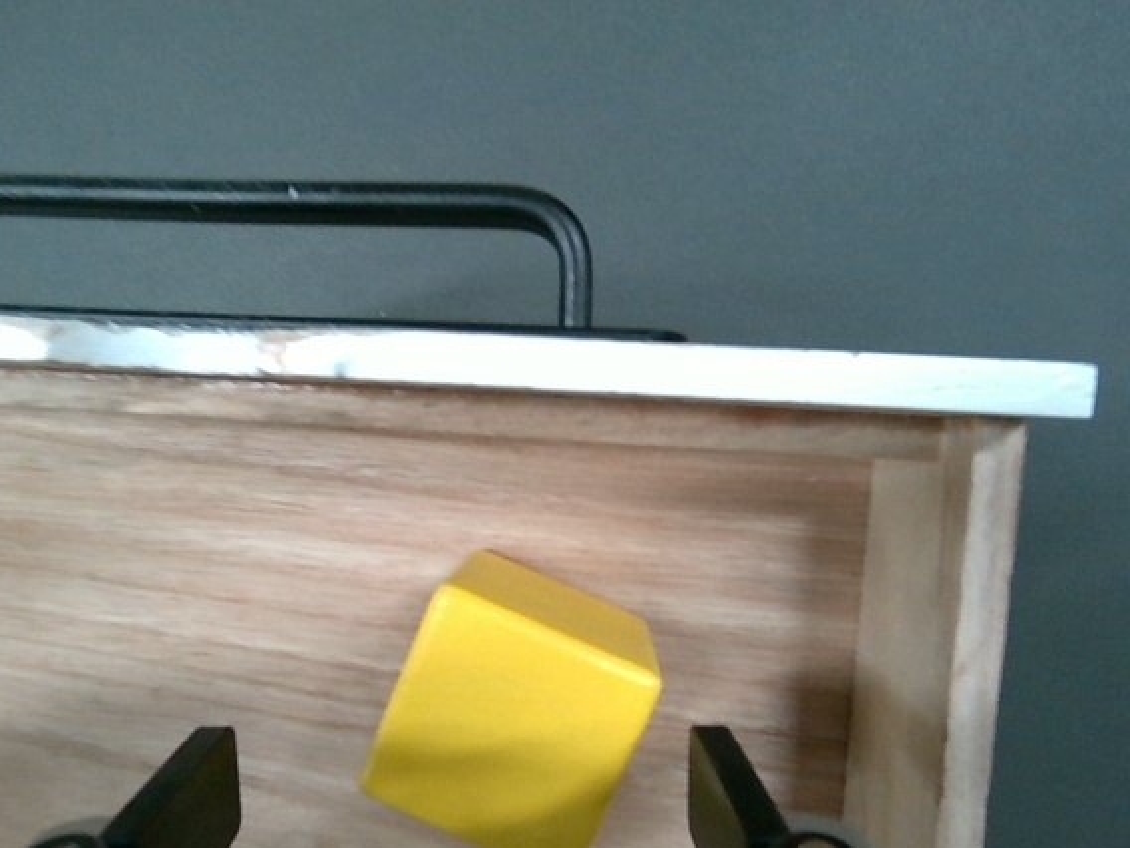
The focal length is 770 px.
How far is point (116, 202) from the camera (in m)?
0.172
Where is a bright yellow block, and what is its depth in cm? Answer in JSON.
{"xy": [518, 715], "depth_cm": 15.6}
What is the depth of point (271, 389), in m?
0.164
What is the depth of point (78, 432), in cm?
21.0
